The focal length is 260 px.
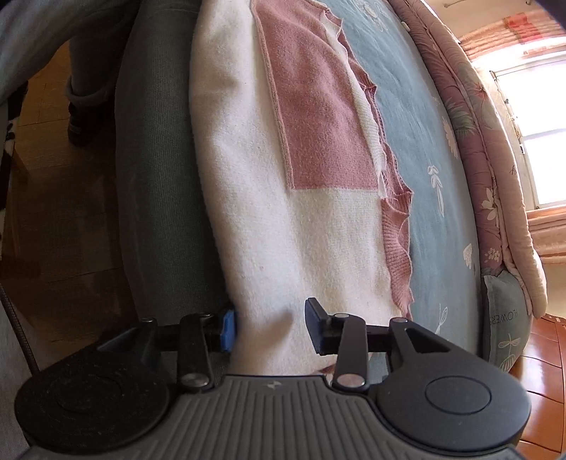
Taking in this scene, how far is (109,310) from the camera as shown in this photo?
51.7 cm

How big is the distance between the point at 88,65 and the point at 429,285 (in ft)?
2.347

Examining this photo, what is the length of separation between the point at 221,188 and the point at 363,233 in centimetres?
15.0

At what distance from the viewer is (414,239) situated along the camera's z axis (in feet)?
1.187

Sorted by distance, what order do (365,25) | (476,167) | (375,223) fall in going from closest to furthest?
1. (375,223)
2. (365,25)
3. (476,167)

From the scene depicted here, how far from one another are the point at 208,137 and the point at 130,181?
60mm

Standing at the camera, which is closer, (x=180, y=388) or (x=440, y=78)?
(x=180, y=388)

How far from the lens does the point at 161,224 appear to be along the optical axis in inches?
5.90

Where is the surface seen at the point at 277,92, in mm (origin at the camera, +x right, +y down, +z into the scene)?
(2, -116, 180)

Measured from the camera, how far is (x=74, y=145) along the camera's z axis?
0.480 meters

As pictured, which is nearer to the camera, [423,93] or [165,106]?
[165,106]

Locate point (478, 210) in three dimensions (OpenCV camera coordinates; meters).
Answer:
(0.747, -0.122, 0.743)

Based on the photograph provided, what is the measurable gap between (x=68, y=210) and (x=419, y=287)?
2.390 ft

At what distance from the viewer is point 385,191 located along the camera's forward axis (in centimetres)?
27.4

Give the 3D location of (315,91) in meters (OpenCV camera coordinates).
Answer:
(0.038, -0.138, 0.210)

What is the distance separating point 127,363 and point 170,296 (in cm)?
9.7

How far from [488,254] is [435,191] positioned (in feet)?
1.749

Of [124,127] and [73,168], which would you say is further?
[73,168]

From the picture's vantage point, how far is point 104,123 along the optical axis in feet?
1.651

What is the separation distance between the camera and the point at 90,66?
30.4 centimetres

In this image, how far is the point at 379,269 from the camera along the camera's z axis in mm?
251

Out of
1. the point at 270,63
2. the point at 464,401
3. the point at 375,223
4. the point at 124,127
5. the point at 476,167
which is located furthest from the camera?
the point at 476,167

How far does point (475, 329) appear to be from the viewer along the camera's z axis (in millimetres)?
638
